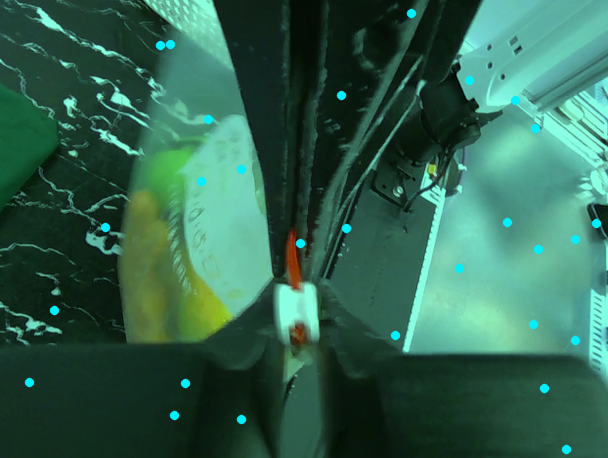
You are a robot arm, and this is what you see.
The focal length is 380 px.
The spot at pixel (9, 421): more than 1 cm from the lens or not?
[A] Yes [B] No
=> A
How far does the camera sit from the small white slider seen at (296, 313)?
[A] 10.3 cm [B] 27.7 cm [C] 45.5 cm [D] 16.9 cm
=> A
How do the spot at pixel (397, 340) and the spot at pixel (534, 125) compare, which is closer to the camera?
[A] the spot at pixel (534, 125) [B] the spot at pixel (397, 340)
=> B
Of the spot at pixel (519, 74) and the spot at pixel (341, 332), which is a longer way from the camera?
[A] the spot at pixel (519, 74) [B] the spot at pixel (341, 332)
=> A
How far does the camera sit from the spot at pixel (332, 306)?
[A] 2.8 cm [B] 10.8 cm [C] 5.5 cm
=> B
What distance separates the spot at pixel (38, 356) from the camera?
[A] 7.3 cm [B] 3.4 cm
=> B
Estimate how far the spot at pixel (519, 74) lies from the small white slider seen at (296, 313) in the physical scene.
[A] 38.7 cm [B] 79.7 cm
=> A
